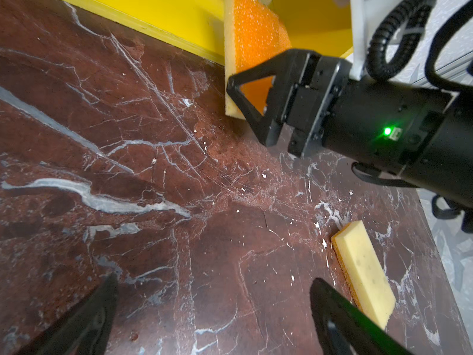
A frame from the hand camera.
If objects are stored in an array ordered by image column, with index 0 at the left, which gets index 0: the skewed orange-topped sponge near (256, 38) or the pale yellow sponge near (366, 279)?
The skewed orange-topped sponge
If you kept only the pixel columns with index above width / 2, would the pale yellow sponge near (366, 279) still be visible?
Yes
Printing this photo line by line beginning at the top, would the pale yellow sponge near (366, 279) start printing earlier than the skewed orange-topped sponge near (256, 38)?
No
